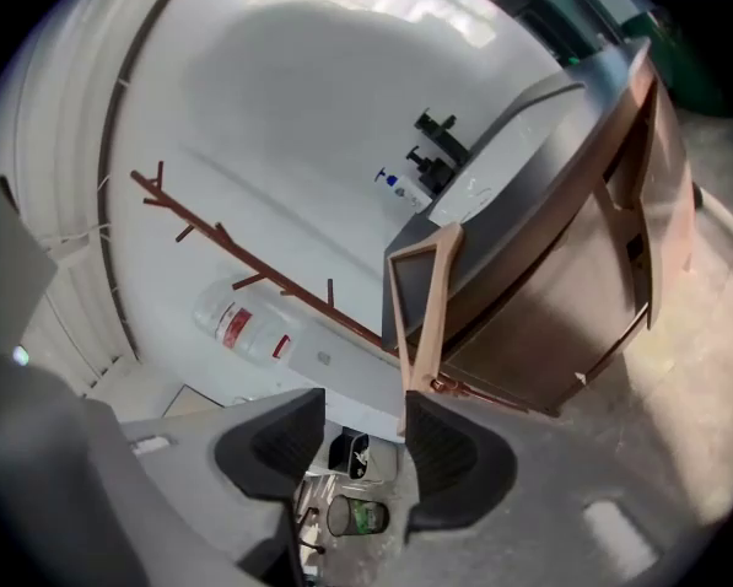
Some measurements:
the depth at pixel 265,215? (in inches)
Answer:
24.8
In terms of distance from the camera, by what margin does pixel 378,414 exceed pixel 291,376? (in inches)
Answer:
3.8
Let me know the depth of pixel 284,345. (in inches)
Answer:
28.3
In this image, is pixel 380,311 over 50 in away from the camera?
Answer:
No.
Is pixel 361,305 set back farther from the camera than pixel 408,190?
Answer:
Yes.
